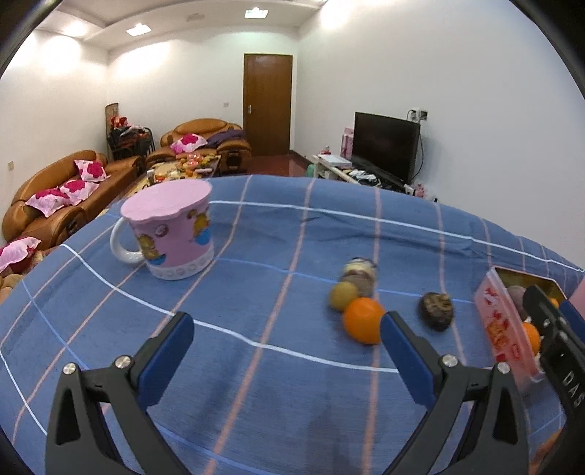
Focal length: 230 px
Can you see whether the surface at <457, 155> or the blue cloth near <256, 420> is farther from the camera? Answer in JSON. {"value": "surface at <457, 155>"}
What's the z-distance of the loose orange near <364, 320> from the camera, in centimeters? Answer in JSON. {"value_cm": 15.6}
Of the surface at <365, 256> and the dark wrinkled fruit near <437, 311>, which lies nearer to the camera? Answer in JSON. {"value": "dark wrinkled fruit near <437, 311>"}
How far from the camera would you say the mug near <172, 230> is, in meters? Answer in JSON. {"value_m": 0.186}
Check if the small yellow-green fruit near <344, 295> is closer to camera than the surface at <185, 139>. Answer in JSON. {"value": true}
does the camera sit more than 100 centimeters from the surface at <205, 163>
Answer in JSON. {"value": true}
